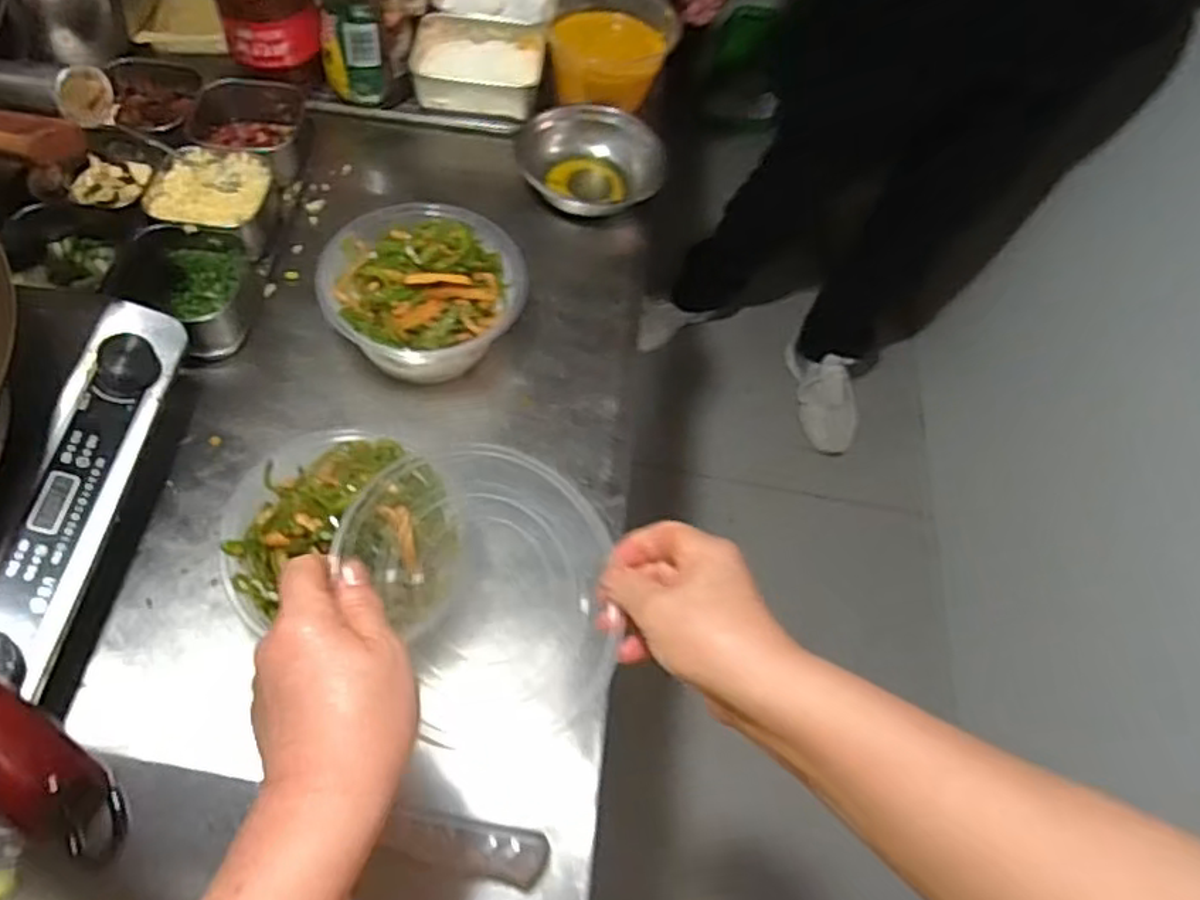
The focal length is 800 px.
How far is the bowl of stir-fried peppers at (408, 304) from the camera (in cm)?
66.1
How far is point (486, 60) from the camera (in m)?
0.820
